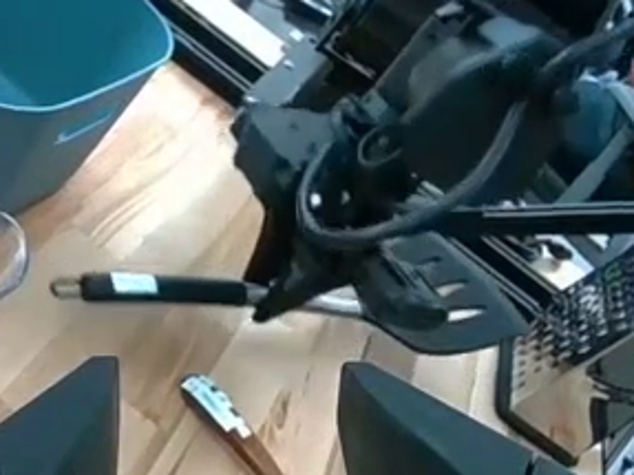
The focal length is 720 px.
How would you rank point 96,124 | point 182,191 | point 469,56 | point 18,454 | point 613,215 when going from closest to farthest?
point 18,454, point 469,56, point 96,124, point 182,191, point 613,215

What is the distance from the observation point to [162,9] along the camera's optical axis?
70.7 centimetres

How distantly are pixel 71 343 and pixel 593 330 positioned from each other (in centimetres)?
40.4

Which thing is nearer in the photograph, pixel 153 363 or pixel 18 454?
pixel 18 454

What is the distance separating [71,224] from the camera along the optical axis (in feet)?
1.494

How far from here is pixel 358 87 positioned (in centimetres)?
63.8

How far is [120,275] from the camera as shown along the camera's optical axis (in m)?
0.428

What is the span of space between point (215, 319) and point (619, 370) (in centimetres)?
31.8

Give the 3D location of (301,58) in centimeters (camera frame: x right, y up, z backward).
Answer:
(-1.9, 18.2, -75.4)

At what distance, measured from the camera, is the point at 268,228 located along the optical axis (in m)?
0.454

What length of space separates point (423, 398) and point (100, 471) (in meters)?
0.042

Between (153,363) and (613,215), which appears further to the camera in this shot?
(613,215)

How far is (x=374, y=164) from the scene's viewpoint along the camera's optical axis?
38.1cm

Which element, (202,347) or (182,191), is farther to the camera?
(182,191)

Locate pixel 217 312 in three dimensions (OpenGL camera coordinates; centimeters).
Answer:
(-6.8, -5.1, -48.4)

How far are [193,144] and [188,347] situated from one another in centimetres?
21.3

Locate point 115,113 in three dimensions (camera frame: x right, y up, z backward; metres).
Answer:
(-0.120, 0.074, -0.417)

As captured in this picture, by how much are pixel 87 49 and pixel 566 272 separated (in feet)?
1.790

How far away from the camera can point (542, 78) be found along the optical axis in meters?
0.330

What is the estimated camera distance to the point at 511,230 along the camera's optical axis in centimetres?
66.6

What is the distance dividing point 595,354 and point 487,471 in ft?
1.770

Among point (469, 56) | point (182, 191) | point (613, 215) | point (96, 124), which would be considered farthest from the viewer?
point (613, 215)

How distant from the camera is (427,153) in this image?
34.8 cm
